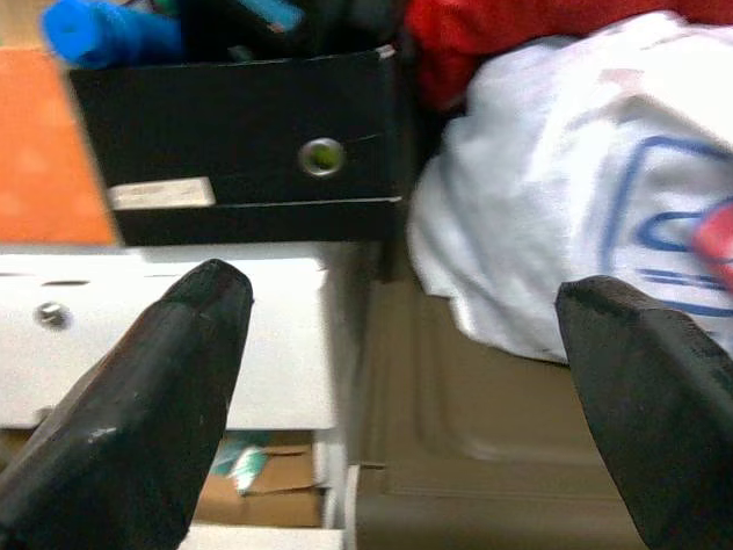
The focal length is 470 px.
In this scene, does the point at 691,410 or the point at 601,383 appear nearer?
the point at 691,410

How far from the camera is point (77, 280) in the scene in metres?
0.363

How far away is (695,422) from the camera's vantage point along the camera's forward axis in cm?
6.0

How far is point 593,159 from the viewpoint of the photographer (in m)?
0.308

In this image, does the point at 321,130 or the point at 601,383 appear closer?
the point at 601,383

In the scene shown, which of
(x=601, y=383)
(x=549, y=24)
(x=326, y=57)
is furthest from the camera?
(x=549, y=24)

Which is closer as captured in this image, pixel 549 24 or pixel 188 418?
pixel 188 418

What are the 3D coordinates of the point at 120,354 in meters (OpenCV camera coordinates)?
(-0.033, 0.011, 0.063)

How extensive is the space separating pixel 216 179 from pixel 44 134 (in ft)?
0.380

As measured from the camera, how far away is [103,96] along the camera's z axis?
0.931ft

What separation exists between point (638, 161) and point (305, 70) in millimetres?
212

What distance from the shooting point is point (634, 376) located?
0.072 m

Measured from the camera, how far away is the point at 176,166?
30.6cm

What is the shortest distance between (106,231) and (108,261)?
0.091 feet

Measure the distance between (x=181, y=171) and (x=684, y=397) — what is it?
0.306 meters

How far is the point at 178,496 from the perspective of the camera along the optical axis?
0.067 meters

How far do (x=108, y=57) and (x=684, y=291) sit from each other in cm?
38.2

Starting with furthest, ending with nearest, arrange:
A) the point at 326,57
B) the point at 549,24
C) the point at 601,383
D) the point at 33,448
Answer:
the point at 549,24 → the point at 326,57 → the point at 601,383 → the point at 33,448

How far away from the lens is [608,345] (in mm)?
80

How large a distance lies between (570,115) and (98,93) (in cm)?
30.0

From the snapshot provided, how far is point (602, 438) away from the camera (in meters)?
0.084

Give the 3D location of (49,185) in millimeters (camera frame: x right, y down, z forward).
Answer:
(-224, -63, 331)

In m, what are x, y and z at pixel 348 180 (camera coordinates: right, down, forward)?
(-0.012, -0.060, 0.302)
